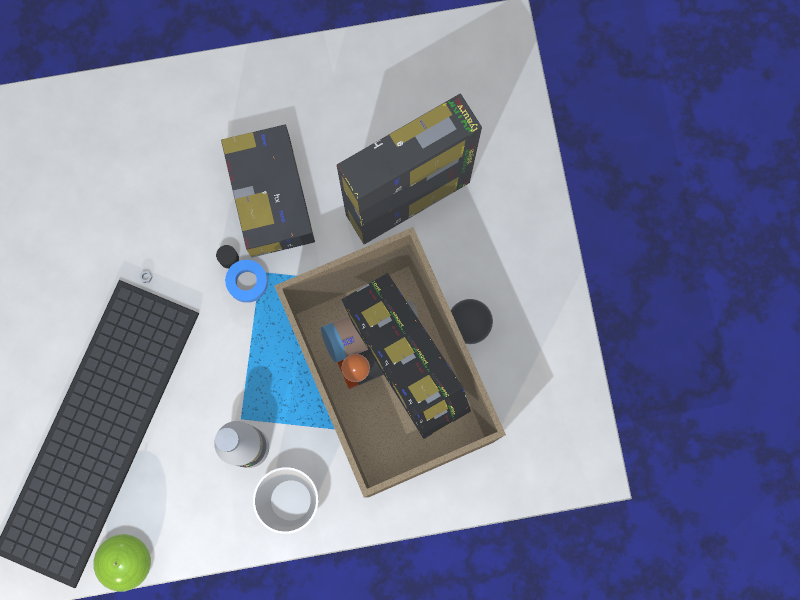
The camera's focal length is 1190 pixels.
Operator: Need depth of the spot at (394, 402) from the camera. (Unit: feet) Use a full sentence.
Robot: The spot at (394, 402) has a depth from the camera of 5.8 feet.
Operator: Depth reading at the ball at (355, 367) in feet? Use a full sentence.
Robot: The distance from the camera to the ball at (355, 367) is 5.5 feet.
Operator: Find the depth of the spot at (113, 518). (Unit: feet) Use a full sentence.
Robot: The range from the camera to the spot at (113, 518) is 5.7 feet.
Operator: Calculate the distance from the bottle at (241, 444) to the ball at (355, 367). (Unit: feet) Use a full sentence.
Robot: The 3D distance between the bottle at (241, 444) and the ball at (355, 367) comes to 0.7 feet.
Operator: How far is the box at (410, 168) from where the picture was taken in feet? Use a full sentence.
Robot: The box at (410, 168) has a depth from the camera of 5.0 feet.
